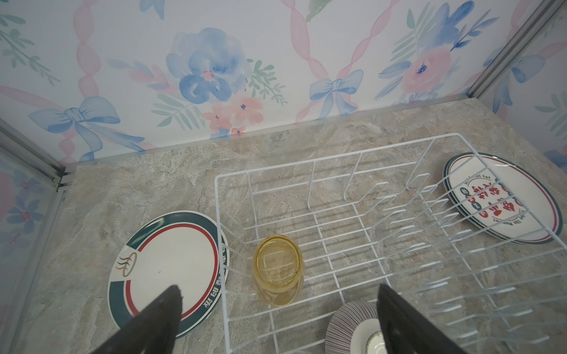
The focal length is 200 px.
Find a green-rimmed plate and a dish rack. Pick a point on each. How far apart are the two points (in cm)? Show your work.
Green-rimmed plate: at (170, 253), depth ~ 33.5 cm
Dish rack: at (367, 213), depth ~ 36.6 cm
Difference across the image ~ 35.1 cm
Depth difference = 36.6 - 33.5 = 3.1 cm
Distance = sqrt(difference across the image**2 + depth difference**2) = sqrt(35.1**2 + 3.1**2) = 35.2 cm
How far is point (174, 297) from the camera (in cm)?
8.7
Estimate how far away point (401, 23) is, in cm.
42.9
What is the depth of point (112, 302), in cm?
28.7
